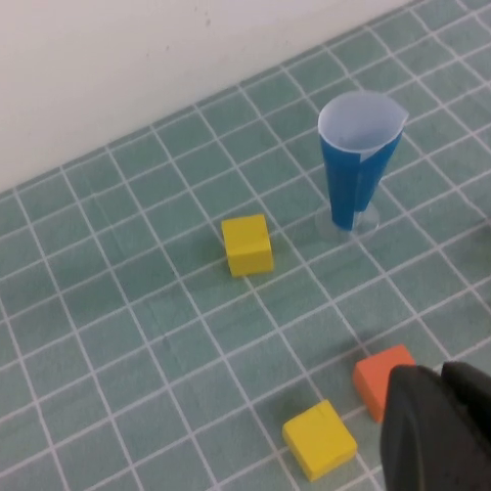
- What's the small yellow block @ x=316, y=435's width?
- 3.8 centimetres
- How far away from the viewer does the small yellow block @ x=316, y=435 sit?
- 41.4 centimetres
